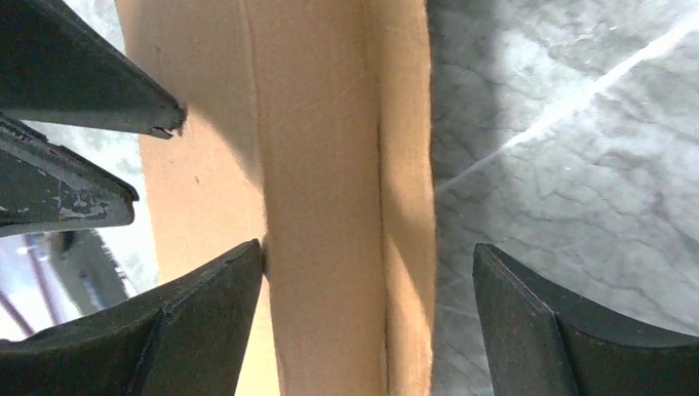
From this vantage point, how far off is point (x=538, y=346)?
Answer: ~8.5 centimetres
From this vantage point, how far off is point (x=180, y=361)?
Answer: ~9.3 centimetres
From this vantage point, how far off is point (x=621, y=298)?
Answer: ~12.6 centimetres
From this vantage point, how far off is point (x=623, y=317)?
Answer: ~7.5 centimetres
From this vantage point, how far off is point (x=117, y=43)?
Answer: ~31.8 centimetres
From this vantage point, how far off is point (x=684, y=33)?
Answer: ~10.5 centimetres
